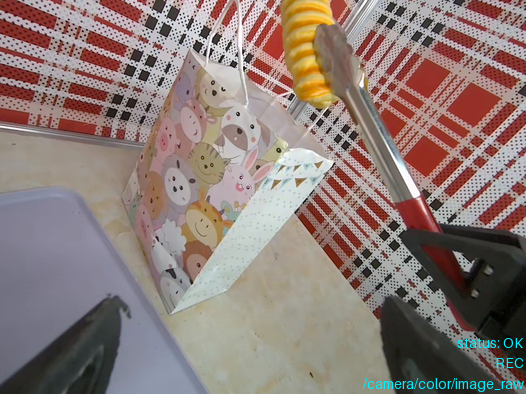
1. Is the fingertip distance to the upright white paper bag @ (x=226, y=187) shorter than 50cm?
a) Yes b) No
a
